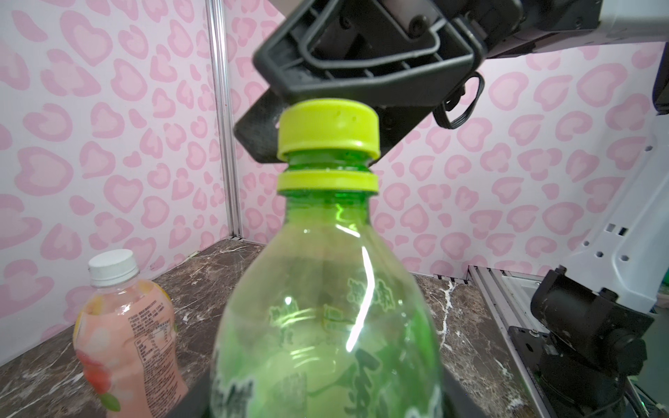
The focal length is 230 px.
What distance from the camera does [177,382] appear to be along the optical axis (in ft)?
0.82

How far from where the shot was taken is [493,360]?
14.20 inches

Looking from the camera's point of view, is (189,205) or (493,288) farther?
(189,205)

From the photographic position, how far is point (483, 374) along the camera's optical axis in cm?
34.0

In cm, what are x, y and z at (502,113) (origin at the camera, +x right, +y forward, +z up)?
(39.3, 52.3, 19.8)

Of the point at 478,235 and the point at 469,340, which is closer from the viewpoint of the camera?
the point at 469,340

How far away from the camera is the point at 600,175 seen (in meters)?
0.49

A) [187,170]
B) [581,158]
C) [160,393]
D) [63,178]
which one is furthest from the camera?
[187,170]

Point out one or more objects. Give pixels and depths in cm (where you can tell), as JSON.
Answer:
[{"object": "orange-and-white label", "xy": [127, 332], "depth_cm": 19.3}, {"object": "round yellow-green plastic cap", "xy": [327, 127], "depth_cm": 6.0}, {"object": "plain white round plastic cap", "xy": [113, 265], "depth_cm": 19.2}, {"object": "matching ring", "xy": [327, 180]}]

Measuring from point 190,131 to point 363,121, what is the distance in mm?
712

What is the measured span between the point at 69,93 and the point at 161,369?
479 millimetres

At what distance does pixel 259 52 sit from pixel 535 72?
661mm

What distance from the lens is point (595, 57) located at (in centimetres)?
45.3

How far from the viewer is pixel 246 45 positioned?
67.0 centimetres

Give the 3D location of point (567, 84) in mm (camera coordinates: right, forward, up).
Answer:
(488, 475, 234)

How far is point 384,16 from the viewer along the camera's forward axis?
0.09 meters

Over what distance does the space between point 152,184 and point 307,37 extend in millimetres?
632

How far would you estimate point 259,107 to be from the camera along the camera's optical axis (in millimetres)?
89
